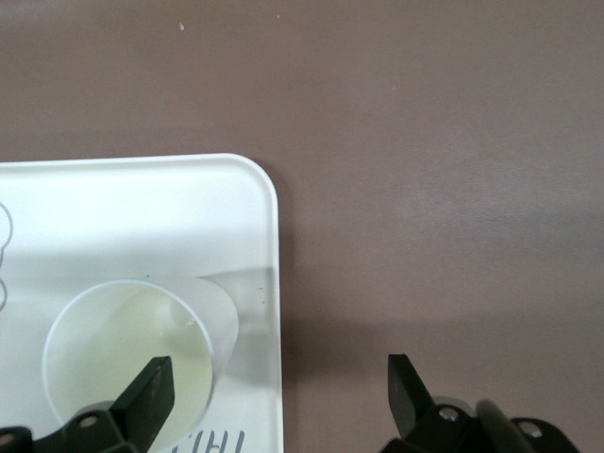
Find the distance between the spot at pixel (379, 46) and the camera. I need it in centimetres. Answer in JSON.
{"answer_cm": 23}

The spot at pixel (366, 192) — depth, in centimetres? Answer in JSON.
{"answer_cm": 23}

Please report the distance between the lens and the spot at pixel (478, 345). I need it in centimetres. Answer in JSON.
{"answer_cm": 23}

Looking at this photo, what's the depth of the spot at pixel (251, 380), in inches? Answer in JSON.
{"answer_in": 9}

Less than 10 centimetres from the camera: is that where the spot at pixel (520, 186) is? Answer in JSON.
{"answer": false}

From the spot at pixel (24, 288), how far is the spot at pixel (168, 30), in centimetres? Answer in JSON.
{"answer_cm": 20}

